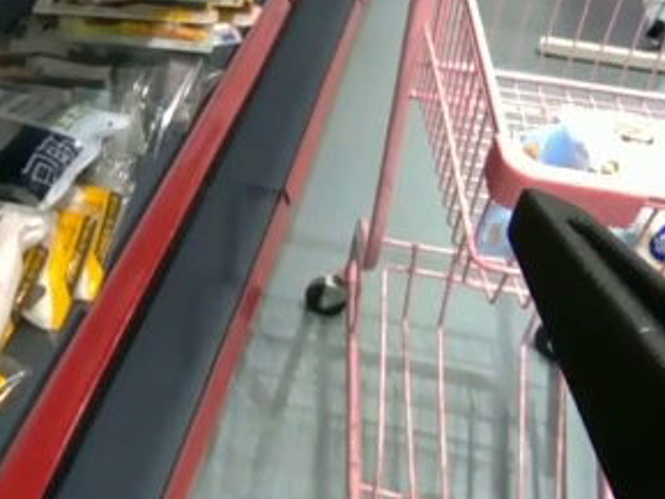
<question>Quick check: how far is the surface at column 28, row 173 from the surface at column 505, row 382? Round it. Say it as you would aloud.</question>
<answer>ninety-one centimetres</answer>
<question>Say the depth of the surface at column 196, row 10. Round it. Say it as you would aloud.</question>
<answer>ninety-five centimetres</answer>
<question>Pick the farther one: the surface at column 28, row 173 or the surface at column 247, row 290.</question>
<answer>the surface at column 247, row 290</answer>
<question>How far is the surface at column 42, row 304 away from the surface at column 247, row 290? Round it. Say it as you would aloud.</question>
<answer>sixty-one centimetres</answer>
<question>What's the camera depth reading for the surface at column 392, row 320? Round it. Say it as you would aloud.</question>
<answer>one hundred thirty-four centimetres</answer>
